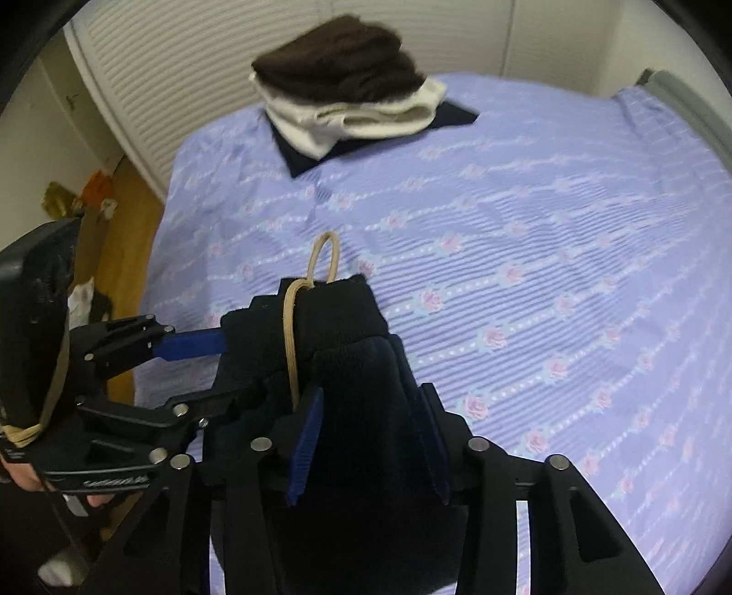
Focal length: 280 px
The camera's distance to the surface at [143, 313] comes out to 29.2 cm.
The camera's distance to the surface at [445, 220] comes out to 26.8 cm.
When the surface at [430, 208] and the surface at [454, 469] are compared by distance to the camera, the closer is the surface at [454, 469].
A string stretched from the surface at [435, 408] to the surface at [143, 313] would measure 38.3 cm.
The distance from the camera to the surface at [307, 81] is 23.6 cm.
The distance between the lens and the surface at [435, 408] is 9.2 cm.
